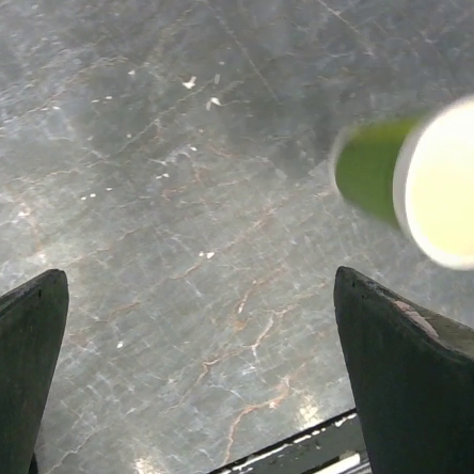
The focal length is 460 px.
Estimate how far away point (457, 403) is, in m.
0.08
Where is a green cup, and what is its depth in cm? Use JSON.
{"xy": [444, 171], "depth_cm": 23.5}
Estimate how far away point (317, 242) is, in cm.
42.2
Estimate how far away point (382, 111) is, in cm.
41.1
